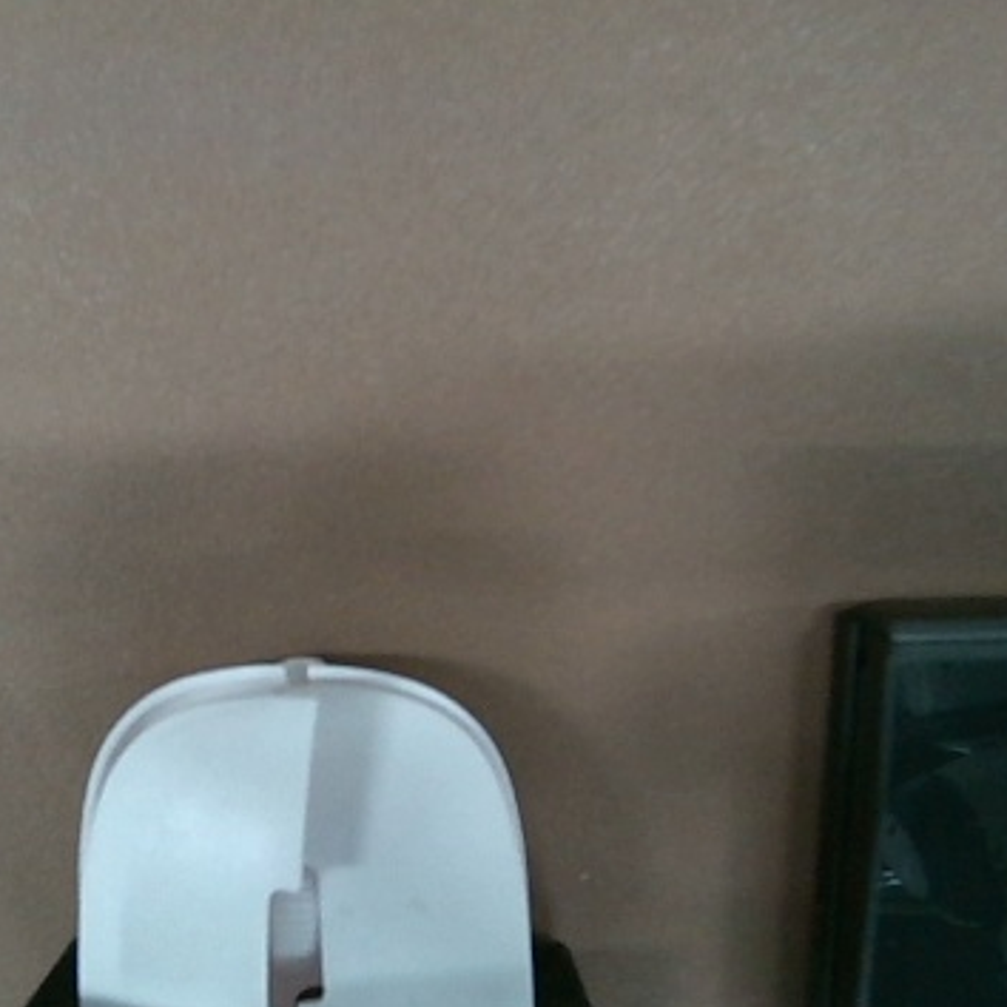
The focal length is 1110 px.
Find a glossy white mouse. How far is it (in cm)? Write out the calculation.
Position in the image: (308, 965)
Endpoints: (81, 975), (530, 975)
Apparent size = 530 - 81 = 449 px
Physical size ≈ 5.4 cm
Depth = focal length × physical size / apparent size = 1110 × 5.4 / 449 = 13.3 cm
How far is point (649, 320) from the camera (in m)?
0.13
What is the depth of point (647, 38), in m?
0.12
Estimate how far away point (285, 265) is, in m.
0.13
